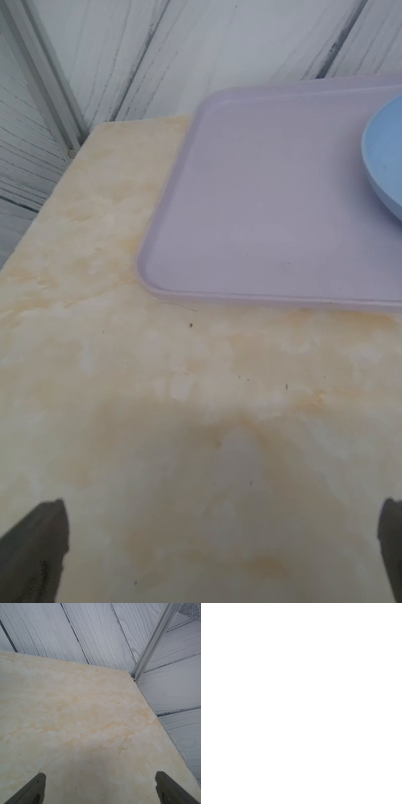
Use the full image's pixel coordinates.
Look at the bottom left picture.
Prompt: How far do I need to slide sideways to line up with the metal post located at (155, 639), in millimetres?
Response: right: 183 mm

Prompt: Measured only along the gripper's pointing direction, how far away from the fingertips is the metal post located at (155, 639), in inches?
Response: approx. 14.8 in

